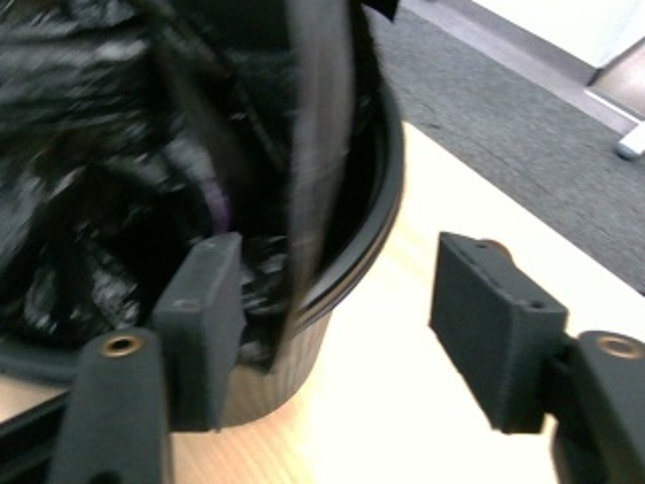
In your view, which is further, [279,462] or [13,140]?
[279,462]

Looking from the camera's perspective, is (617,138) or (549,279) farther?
(617,138)

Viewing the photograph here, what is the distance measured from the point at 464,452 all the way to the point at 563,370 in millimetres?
365

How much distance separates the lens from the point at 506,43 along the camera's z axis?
1.748m

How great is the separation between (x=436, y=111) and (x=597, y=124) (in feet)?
1.798

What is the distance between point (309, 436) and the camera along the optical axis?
1.264 ft

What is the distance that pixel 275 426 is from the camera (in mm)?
388

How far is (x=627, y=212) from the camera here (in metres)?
1.336

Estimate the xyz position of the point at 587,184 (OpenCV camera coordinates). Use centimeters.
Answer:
(81.5, -17.7, 138.8)

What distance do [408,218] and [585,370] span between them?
0.455 m

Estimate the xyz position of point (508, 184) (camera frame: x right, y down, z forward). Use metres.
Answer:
(0.569, -0.176, 1.372)

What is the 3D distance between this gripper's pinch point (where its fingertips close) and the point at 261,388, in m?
0.251

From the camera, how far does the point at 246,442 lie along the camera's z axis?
1.246 ft

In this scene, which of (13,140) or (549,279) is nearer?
(13,140)

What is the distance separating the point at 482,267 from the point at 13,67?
0.854 feet

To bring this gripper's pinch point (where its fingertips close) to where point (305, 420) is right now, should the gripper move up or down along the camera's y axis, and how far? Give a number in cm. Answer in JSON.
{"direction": "down", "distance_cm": 15.3}

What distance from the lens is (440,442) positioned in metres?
0.389

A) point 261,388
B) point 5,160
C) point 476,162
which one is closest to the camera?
point 5,160

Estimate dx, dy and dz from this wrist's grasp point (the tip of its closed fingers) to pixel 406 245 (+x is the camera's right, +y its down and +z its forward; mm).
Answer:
(90, -3, 383)

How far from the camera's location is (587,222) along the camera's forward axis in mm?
1311

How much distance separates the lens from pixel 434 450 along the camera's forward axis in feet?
1.263

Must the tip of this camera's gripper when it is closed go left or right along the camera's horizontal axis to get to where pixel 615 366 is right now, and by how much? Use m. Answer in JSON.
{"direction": "right", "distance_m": 0.039}

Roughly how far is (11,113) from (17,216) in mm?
57

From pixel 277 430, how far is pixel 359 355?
0.103m

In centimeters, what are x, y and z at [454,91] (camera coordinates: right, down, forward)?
(46.9, -53.6, 158.5)

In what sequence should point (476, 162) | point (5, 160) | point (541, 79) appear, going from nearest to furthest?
point (5, 160)
point (476, 162)
point (541, 79)

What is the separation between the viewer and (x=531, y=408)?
0.254 feet
